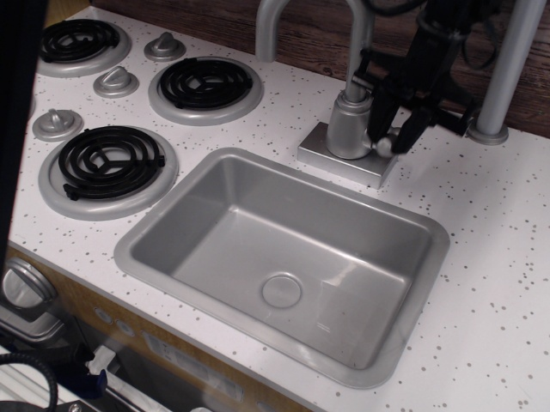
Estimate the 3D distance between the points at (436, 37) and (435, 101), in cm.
5.8
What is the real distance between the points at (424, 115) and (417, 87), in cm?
2.3
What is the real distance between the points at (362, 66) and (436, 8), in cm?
7.9
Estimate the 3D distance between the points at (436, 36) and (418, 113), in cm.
6.4
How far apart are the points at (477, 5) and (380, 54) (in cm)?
8.5
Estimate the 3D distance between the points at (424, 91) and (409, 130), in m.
0.04
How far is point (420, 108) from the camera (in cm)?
40.8
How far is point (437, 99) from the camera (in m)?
0.41
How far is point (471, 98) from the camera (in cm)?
39.8
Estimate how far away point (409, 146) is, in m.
0.43
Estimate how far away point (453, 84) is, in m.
0.41
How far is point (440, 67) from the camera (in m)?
0.38
